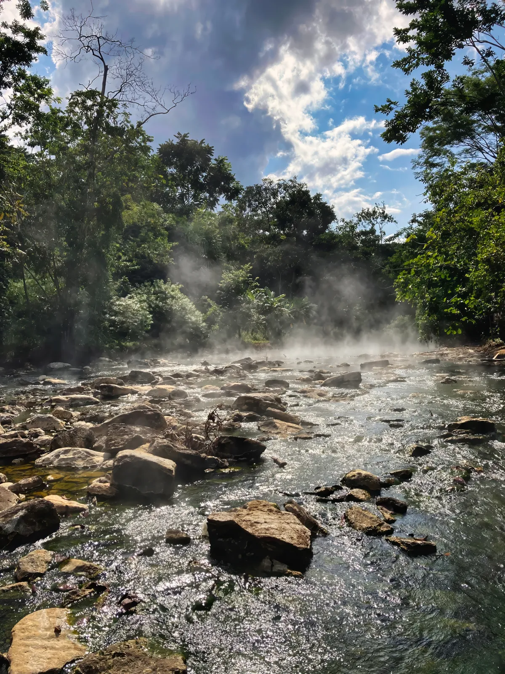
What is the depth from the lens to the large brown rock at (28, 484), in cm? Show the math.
Opposite edges: (10, 490), (42, 478)
Actual size across the view ≈ 37.6 cm
Size in pixels = √((42 − 10)² + (490 − 478)²) = 34 px
Focal length ≈ 410 px
Depth = focal length × actual size ÷ size in pixels = 410 × 37.6 ÷ 34 = 453.4 cm
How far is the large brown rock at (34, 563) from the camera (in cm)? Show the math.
Opposite edges: (15, 576), (54, 553)
Actual size across the view ≈ 33.1 cm
Size in pixels = √((54 − 15)² + (576 − 553)²) = 45 px
Depth = focal length × actual size ÷ size in pixels = 410 × 33.1 ÷ 45 = 301.6 cm
